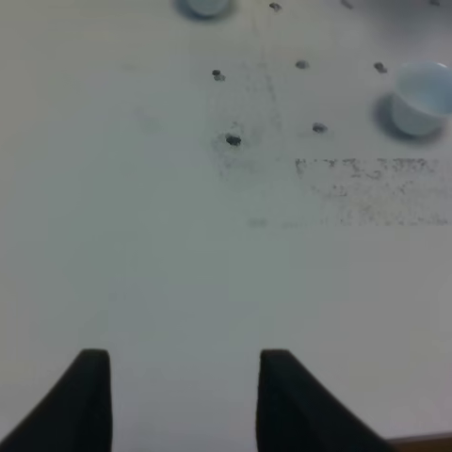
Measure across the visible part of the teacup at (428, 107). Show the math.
Actual size ≈ 5.1 cm
Edges: (428, 62), (428, 135)
Size in pixels = 135 - 62 = 73 px
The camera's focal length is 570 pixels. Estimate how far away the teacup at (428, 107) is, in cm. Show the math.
Distance = focal length × actual size / size in pixels = 570 × 5.1 / 73 = 39.8 cm
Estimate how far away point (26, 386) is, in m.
0.297
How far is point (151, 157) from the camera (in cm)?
37.7
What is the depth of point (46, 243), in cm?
34.1
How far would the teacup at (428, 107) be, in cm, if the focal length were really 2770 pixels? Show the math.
Distance = focal length × actual size / size in pixels = 2770 × 5.1 / 73 = 193.5 cm
